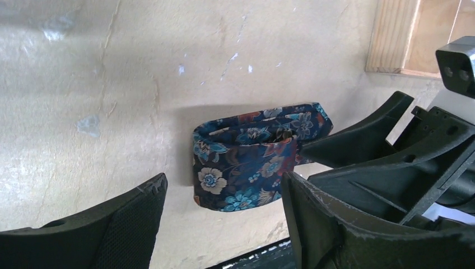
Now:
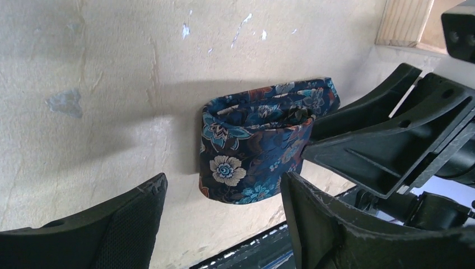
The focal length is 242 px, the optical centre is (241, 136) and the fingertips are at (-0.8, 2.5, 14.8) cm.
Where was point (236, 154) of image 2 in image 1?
[217, 166]
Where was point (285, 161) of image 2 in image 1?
[267, 175]
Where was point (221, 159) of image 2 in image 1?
[206, 170]
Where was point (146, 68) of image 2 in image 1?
[149, 98]
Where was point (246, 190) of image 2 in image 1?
[228, 198]
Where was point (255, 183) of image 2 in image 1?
[236, 192]
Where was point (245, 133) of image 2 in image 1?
[222, 148]
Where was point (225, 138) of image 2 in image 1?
[208, 152]
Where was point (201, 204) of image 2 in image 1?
[199, 214]
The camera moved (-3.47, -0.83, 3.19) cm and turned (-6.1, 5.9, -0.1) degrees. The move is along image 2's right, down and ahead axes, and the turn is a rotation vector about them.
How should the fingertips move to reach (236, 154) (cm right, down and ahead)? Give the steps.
Match in image 1: (217, 166)
Lens distortion: small
Without the rotation = (217, 166) rotated by (6.1, -5.9, 0.1) degrees = (192, 140)
Parallax in x = 192 - 236 = -44 px
Pixels from centre = 192 - 241 = -49 px
Depth = (focal length * move right - pixels from centre * move ahead) / parallax = (242 * (-3.47) - (-49) * 3.19) / (-44) = (-839.74 - (-156.31)) / (-44) = -683.43 / (-44) = 15.5 cm
Right of the camera = (x - centre x) * depth / focal length = (236 - 241) * 15.5 / 242 = -0.3 cm
Down from the camera = (y - centre y) * depth / focal length = (154 - 136) * 15.5 / 242 = 1.2 cm
Offset = (right, down, depth) - fingertips = (-0.3, 1.2, 15.5) - (-0.8, 2.5, 14.8) = (0.5, -1.3, 0.7) cm
Between the fingers? maybe
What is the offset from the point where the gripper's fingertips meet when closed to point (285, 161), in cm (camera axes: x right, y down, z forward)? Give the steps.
Match in image 1: (267, 175)
Lens distortion: small
Without the rotation = (267, 175) rotated by (6.1, -5.9, 0.1) degrees = (242, 149)
Parallax in x = 242 - 285 = -43 px
Pixels from centre = 242 - 241 = 1 px
Depth = (focal length * move right - pixels from centre * move ahead) / parallax = (242 * (-3.47) - 1 * 3.19) / (-43) = (-839.74 - 3.19) / (-43) = -842.93 / (-43) = 19.6 cm
Right of the camera = (x - centre x) * depth / focal length = (285 - 241) * 19.6 / 242 = 3.6 cm
Down from the camera = (y - centre y) * depth / focal length = (161 - 136) * 19.6 / 242 = 2.0 cm
Offset = (right, down, depth) - fingertips = (3.6, 2.0, 19.6) - (-0.8, 2.5, 14.8) = (4.4, -0.5, 4.8) cm
Between the fingers? no
